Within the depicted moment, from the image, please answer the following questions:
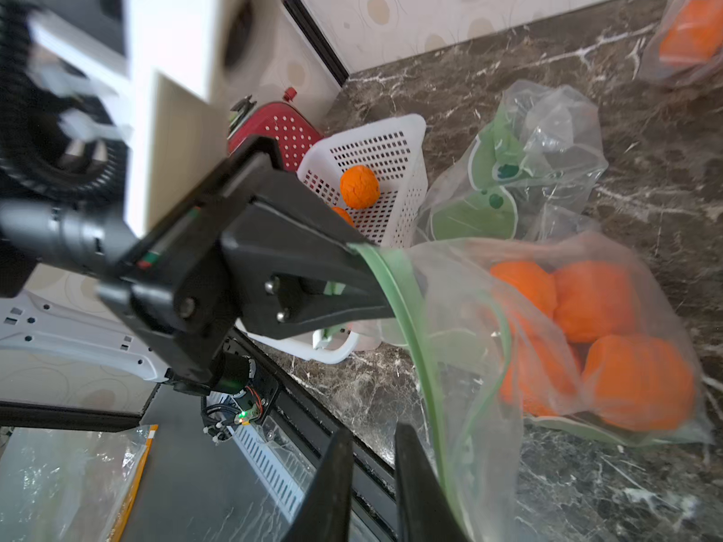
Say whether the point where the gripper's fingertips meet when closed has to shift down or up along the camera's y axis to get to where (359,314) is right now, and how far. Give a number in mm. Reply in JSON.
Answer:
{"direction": "up", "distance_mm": 32}

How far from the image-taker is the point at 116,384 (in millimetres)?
715

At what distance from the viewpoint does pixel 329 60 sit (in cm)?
87.2

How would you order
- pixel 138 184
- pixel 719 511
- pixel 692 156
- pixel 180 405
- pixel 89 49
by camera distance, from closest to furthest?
1. pixel 89 49
2. pixel 138 184
3. pixel 719 511
4. pixel 692 156
5. pixel 180 405

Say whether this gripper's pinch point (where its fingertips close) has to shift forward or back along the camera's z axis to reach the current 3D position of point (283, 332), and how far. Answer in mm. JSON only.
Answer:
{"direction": "forward", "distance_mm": 55}

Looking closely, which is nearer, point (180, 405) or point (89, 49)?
point (89, 49)

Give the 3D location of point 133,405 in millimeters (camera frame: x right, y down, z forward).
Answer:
(-537, 296, 740)

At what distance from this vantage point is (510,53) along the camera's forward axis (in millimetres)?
529

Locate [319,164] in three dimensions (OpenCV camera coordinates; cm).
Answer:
(-8.0, -19.1, 58.6)

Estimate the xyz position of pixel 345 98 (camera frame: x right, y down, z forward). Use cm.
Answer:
(-4.0, -44.0, 82.8)

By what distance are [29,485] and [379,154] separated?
3.468 ft

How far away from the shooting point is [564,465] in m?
0.270

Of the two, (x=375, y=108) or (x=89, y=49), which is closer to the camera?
(x=89, y=49)

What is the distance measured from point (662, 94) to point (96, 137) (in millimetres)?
539

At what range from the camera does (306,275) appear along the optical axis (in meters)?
0.120

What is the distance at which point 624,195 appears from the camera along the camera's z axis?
328 millimetres

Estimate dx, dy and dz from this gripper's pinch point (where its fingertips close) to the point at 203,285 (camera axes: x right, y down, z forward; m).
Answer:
(-0.060, -0.046, 0.014)

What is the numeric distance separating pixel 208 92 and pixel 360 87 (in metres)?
0.841

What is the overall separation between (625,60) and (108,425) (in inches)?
44.35

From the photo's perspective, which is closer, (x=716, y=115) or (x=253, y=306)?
(x=253, y=306)

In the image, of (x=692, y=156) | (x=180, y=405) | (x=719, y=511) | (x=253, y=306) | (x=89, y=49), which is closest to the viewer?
(x=89, y=49)

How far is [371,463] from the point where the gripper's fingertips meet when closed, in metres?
0.020

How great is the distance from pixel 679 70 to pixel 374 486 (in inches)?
18.96

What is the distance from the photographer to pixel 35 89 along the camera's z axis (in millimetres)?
101

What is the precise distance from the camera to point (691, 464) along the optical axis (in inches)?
8.91

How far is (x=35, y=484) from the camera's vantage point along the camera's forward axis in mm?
732
